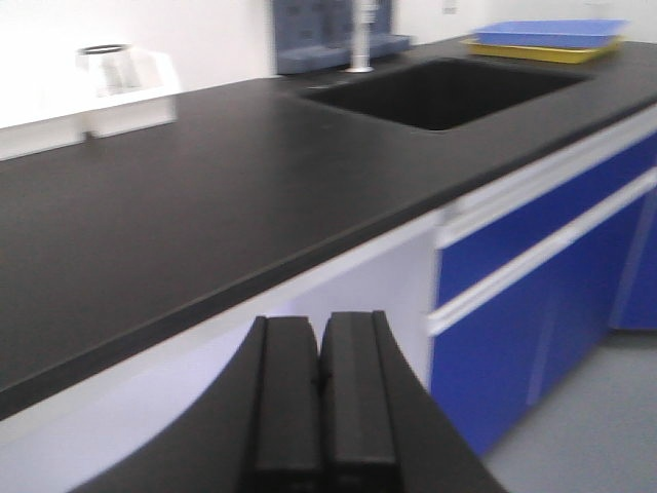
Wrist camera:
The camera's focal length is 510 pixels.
1. How far does pixel (574, 293) lie from the point of view of this shot? Answer in inches. Digits only.
42.8
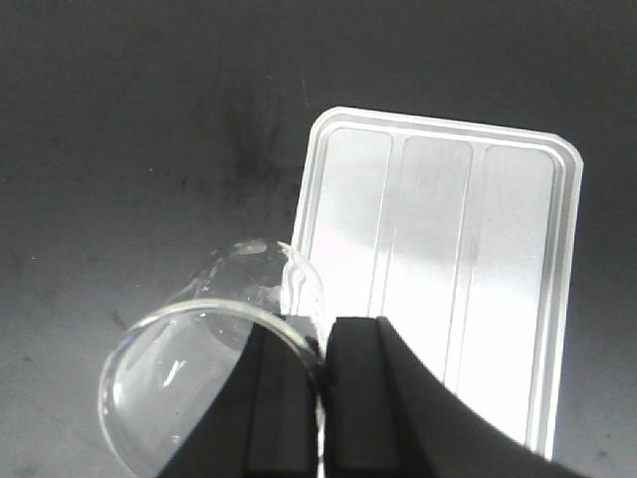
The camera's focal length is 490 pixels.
2. How far does pixel (531, 408) lie from the point of view of this shot? Answer in inches. Digits only.
9.9
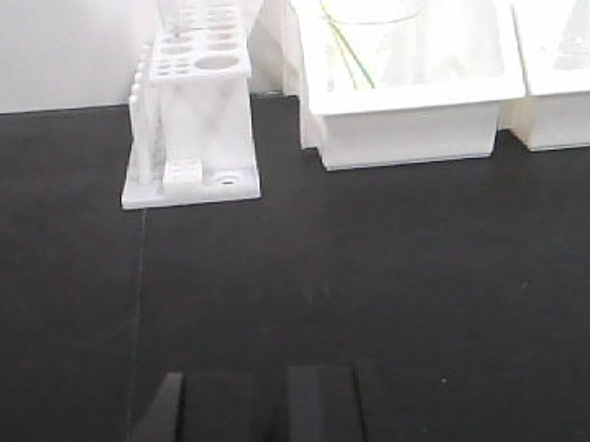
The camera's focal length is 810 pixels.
3. How far does pixel (147, 132) lie from the point of view of this shot? Answer in inches. Digits only.
23.2
